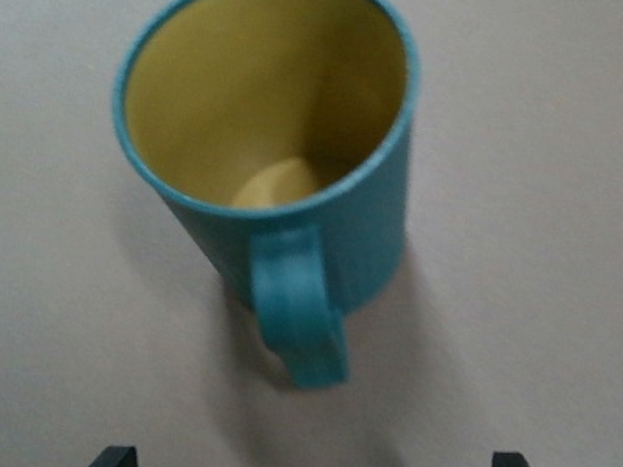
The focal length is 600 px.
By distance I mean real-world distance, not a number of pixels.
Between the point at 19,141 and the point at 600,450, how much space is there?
273 millimetres

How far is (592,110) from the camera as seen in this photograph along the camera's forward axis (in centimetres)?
25.3

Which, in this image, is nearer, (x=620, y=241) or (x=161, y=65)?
(x=161, y=65)

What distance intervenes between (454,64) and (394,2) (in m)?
0.049

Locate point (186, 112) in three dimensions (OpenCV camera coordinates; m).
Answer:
(-0.040, -0.039, 0.198)

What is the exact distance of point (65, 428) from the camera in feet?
0.725

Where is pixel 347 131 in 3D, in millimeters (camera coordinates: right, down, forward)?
(14, -39, 234)

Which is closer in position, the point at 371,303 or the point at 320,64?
the point at 320,64

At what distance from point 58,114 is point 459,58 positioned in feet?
0.616

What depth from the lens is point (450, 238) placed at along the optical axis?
9.28 inches

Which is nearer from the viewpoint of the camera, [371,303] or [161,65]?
[161,65]

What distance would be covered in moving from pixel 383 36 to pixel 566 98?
0.124 metres

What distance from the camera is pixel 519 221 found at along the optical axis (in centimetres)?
23.5

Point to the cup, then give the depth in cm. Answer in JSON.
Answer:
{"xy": [268, 154], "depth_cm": 24.9}

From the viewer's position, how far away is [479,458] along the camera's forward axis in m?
0.197

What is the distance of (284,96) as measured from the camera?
222mm

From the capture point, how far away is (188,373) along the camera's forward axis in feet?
0.737

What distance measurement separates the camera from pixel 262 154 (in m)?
0.247
